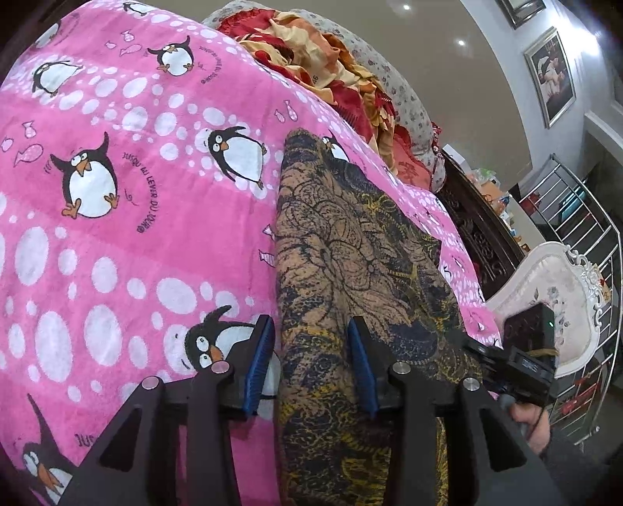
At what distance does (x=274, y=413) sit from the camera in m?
0.096

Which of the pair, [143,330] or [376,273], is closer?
[143,330]

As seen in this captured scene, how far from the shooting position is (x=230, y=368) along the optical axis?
0.260 ft

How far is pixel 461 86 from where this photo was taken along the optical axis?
0.938m

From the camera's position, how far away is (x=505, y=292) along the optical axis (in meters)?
0.628

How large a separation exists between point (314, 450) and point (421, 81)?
4.750ft

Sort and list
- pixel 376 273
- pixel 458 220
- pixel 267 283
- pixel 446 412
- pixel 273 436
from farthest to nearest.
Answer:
pixel 458 220 > pixel 376 273 > pixel 267 283 > pixel 273 436 > pixel 446 412

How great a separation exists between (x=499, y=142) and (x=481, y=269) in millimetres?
1213

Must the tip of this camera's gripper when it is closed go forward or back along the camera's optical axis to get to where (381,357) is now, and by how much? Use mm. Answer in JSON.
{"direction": "back", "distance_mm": 40}

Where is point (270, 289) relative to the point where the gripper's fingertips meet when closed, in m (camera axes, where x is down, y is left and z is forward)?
(-0.019, 0.023, 0.005)

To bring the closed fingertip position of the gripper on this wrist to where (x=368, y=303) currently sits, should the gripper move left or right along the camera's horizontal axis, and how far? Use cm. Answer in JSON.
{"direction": "right", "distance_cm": 3.5}

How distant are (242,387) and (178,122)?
180 mm

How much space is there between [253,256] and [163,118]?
5.11 inches

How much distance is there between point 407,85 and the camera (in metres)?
0.788

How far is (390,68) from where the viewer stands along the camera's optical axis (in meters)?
0.726

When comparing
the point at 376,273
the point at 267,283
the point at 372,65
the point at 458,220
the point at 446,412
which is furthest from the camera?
the point at 458,220

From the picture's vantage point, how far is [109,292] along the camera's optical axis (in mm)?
73

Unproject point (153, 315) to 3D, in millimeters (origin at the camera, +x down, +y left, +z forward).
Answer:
(23, 68, 85)

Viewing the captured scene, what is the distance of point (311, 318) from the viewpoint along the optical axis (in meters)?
0.111

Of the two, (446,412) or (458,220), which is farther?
(458,220)

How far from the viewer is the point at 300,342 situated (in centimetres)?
10.4

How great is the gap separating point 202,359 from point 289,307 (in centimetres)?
4.9

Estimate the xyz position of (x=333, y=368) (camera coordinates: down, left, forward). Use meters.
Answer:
(0.048, -0.009, 0.099)

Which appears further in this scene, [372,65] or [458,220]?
[458,220]

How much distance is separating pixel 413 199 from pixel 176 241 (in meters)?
0.540

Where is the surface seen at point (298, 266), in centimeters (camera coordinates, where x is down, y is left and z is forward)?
(0.3, 0.7, 12.8)

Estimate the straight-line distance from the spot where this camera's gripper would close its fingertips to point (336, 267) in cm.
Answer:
3.8
